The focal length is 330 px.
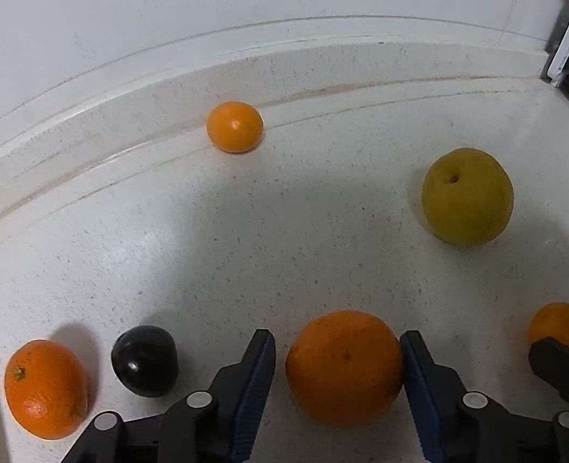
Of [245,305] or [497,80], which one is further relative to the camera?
[497,80]

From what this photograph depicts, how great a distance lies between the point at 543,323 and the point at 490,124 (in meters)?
0.201

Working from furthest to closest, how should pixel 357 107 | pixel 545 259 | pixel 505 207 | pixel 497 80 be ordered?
pixel 497 80 > pixel 357 107 > pixel 545 259 > pixel 505 207

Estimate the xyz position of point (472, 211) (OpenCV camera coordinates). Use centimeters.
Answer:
(8.3, -1.0, 12.9)

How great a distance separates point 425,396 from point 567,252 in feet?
0.550

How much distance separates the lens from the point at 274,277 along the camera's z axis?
14.9 cm

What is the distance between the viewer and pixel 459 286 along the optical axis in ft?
0.471

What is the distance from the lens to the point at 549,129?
249 millimetres

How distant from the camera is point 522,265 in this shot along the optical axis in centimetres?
14.9

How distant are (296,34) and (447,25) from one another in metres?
0.160

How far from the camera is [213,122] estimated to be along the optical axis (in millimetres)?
187

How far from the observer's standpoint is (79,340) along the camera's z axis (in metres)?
0.130

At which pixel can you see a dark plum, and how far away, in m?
[145,361], 0.104 m

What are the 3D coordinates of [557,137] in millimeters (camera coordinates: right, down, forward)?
(271, -104, 240)

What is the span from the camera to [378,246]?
159 mm

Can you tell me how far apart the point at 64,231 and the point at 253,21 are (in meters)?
0.180

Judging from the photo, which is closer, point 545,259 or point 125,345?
point 125,345

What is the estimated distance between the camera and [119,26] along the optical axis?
6.14 inches

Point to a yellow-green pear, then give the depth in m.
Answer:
(468,204), 0.129 m

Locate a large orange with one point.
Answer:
(344, 367)

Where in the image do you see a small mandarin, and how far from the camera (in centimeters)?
(234, 127), 18.4 centimeters
